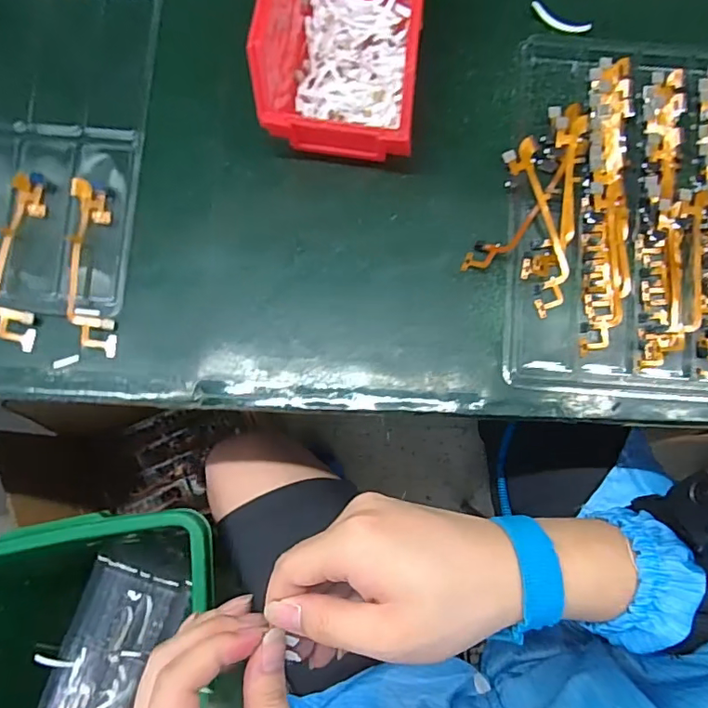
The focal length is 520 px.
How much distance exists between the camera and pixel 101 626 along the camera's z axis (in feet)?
1.697

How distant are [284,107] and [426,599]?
1.220 feet

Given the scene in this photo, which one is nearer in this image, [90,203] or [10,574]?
[90,203]

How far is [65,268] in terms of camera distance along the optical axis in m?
0.419

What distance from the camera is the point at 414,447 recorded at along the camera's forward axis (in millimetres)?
1079

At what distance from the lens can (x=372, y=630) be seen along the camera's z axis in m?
0.201

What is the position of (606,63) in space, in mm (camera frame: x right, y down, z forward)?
(202, -224, 423)

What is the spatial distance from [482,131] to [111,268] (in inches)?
11.75

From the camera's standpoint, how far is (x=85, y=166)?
0.440m

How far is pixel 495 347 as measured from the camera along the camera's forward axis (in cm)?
37.2

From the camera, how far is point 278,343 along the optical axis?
1.285ft

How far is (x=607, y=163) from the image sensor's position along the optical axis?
15.42 inches

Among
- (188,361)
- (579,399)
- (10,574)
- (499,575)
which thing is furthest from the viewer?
(10,574)

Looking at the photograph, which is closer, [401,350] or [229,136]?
[401,350]

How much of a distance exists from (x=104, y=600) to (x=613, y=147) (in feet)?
2.016

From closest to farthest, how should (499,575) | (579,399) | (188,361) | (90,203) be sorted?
1. (499,575)
2. (579,399)
3. (188,361)
4. (90,203)

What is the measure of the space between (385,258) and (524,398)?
0.146m

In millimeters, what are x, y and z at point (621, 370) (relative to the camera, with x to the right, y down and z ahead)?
(195, 13, 356)

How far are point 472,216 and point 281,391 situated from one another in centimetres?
19.2

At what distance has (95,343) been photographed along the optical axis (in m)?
0.402

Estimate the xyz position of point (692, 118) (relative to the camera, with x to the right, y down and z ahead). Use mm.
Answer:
(266, -180, 403)

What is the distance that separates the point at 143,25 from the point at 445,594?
478 millimetres
